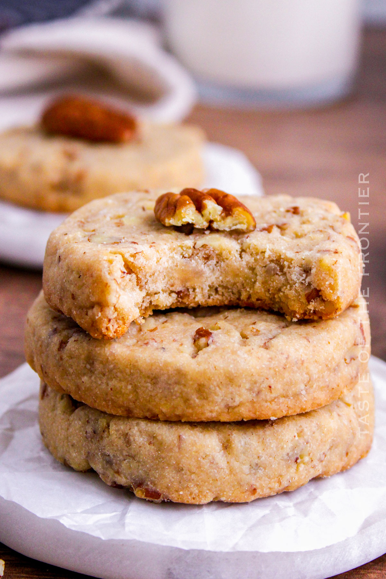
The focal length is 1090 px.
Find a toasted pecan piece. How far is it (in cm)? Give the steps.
Position in the image: (204, 211)
Endpoints: (155, 205), (252, 215)
Span in pixels = √((252 − 155)² + (215 − 205)²) = 98 px
True span ≈ 1.8 cm
Depth = focal length × true span / span in pixels = 1090 × 1.8 / 98 = 20.0 cm
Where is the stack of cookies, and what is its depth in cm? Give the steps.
Position in the image: (202, 345)
Endpoints: (29, 328), (364, 360)
Span in pixels = √((364 − 29)² + (360 − 328)²) = 337 px
True span ≈ 6.0 cm
Depth = focal length × true span / span in pixels = 1090 × 6.0 / 337 = 19.4 cm
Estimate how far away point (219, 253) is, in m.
0.196
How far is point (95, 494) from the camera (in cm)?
19.2
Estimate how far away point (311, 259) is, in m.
0.191
